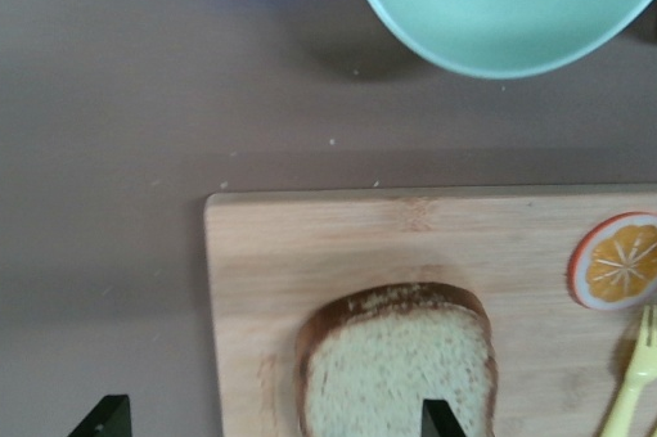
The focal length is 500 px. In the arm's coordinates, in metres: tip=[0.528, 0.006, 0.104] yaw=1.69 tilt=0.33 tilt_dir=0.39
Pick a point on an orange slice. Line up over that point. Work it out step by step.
Orange slice: pixel (621, 258)
Where the gripper would land: (271, 276)
Gap right in the picture ≈ 0.180 m
Gap up in the picture ≈ 0.001 m
Picture right, in the arm's axes = (cos(yaw), sin(yaw)) = (cos(1.69), sin(1.69)) = (-0.119, 0.993)
Picture up, in the arm's axes = (-sin(yaw), cos(yaw)) = (-0.993, -0.119)
Move = gap right · picture right + gap up · picture up = 0.180 · (-0.119, 0.993) + 0.001 · (-0.993, -0.119) = (-0.022, 0.179) m
Goal = tip + move = (0.528, 0.006) + (-0.022, 0.179) = (0.506, 0.185) m
Distance to move = √((-0.022)² + 0.179²) = 0.180 m
Lined up before moving (within 0.02 m)? 0.180 ≥ 0.02, so no
